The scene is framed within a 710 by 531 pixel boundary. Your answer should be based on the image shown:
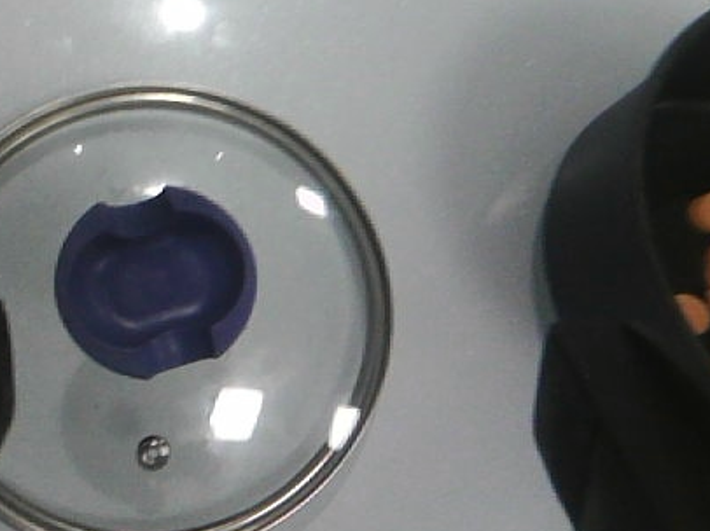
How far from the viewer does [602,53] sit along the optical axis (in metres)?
0.38

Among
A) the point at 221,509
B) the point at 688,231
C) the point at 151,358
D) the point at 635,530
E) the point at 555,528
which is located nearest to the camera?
the point at 635,530

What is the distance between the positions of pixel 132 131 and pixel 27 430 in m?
0.12

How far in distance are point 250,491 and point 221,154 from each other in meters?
0.12

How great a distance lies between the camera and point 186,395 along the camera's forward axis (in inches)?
12.27

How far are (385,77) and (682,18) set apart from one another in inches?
5.61

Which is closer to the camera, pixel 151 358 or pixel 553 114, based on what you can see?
pixel 151 358

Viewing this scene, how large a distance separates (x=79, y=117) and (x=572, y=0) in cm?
22.1

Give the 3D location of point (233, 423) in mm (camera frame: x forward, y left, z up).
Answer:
(313, 44, -56)

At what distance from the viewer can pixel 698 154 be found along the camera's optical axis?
0.37m

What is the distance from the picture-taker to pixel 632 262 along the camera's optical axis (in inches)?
10.86

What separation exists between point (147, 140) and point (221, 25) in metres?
0.06

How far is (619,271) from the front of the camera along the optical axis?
11.25 inches

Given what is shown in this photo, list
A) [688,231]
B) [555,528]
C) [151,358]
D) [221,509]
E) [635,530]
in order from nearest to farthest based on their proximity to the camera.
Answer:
[635,530]
[151,358]
[221,509]
[555,528]
[688,231]

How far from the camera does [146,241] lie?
0.27 metres

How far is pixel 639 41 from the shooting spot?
0.39 meters

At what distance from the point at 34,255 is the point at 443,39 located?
190mm

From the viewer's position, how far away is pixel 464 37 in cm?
36.7

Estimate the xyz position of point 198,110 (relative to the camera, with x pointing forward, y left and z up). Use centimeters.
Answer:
(33.4, 6.2, 6.1)

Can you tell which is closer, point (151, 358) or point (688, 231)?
point (151, 358)

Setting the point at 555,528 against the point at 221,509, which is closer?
the point at 221,509

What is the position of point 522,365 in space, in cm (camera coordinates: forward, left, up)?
(34.1, -6.3, -3.7)

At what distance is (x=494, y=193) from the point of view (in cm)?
35.4
